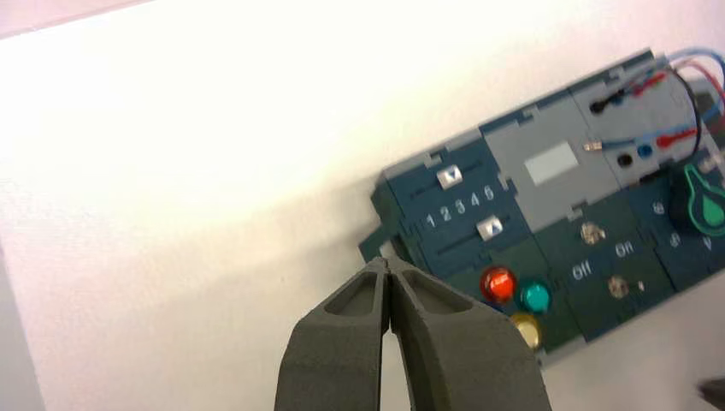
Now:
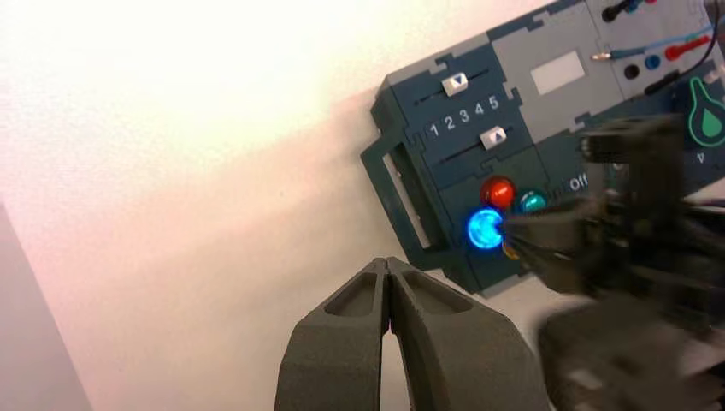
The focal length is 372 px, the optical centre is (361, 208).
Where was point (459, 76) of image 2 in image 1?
[453, 171]
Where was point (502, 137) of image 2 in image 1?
[498, 227]
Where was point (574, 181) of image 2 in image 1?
[576, 270]
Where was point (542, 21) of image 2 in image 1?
[532, 116]
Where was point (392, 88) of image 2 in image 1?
[389, 182]
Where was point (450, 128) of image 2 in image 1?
[446, 219]
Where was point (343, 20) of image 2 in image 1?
[344, 112]
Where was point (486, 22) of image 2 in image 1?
[479, 116]
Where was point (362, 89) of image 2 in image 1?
[361, 176]
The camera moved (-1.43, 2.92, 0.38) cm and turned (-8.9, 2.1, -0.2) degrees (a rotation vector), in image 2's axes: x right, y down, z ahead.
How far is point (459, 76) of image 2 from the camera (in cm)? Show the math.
Same point in image 1: (453, 171)
Lens distortion: small
With the camera's turn undone = (453, 171) rotated by (8.9, -2.1, 0.2) degrees = (441, 112)
Parallax in y = 112 − 76 = 36 px
Pixels from centre = 112 − 208 = -96 px
Depth = (focal length × move down − pixels from centre × move ahead) ÷ parallax = (372 × 2.92 − (-96) × 0.38) ÷ 36 = (1086.24 − (-36.48)) ÷ 36 = 1122.72 ÷ 36 = 31.2 cm
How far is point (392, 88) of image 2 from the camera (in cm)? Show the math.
Same point in image 1: (389, 182)
Lens distortion: small
With the camera's turn undone = (389, 182) rotated by (8.9, -2.1, 0.2) degrees = (376, 123)
Parallax in y = 123 − 88 = 35 px
Pixels from centre = 123 − 208 = -85 px
Depth = (focal length × move down − pixels from centre × move ahead) ÷ parallax = (372 × 2.92 − (-85) × 0.38) ÷ 35 = (1086.24 − (-32.3)) ÷ 35 = 1118.54 ÷ 35 = 32.0 cm
